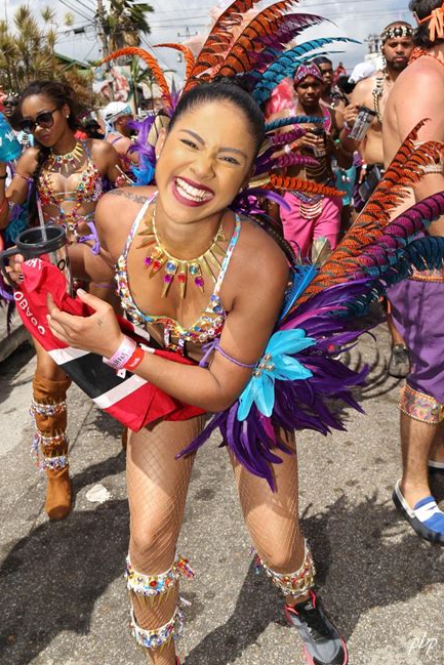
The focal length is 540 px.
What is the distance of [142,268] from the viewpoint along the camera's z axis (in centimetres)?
165

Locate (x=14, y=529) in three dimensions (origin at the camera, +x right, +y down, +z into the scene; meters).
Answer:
(-1.00, 0.95, 2.60)

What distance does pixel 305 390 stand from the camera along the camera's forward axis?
1.71m

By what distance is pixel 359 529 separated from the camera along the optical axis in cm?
248

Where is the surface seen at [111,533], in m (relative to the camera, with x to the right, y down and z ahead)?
(-0.52, 0.94, 2.54)

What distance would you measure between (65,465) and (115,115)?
594cm

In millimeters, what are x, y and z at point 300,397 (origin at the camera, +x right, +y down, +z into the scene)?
(251, 206, 1718)

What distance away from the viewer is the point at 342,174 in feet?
15.2

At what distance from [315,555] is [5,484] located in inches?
66.6

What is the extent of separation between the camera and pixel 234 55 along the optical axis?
1497 mm

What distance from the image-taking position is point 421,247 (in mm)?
1719

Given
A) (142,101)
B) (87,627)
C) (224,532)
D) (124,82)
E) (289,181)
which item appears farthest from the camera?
(142,101)

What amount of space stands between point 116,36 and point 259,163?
30.2 metres

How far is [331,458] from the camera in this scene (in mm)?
2985

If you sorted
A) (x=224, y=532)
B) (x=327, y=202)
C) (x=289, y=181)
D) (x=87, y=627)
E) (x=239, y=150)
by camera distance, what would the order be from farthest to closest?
(x=327, y=202), (x=224, y=532), (x=87, y=627), (x=289, y=181), (x=239, y=150)

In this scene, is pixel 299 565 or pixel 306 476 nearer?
pixel 299 565

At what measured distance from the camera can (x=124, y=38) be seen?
27.4 m

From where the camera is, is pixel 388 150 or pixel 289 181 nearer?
pixel 289 181

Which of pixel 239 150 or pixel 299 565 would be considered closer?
pixel 239 150

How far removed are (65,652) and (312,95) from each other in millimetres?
4049

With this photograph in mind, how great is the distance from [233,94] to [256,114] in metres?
0.08

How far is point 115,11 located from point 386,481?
31608 mm

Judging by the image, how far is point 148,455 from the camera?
1692 millimetres
